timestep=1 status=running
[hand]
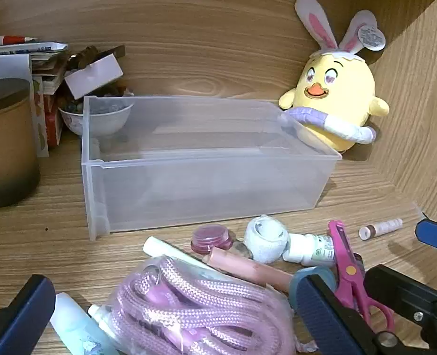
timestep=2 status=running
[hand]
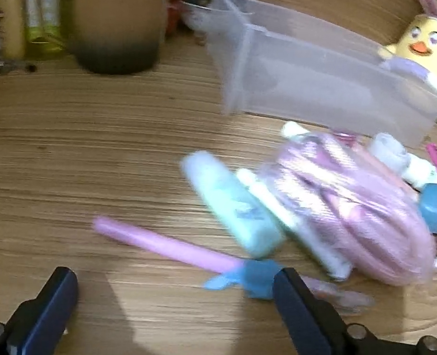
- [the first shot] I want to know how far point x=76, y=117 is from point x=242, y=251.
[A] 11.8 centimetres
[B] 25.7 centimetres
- B
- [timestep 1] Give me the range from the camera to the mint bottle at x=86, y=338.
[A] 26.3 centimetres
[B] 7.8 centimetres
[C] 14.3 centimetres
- C
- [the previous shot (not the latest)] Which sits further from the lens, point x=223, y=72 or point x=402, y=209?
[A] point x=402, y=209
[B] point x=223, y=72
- B
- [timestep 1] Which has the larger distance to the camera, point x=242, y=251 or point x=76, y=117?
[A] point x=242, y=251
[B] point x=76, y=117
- B
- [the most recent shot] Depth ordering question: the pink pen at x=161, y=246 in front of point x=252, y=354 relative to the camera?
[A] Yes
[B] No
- B
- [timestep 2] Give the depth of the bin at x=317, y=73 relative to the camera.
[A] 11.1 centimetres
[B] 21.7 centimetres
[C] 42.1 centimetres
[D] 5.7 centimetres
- B
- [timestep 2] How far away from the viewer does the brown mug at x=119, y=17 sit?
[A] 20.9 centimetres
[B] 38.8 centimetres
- A
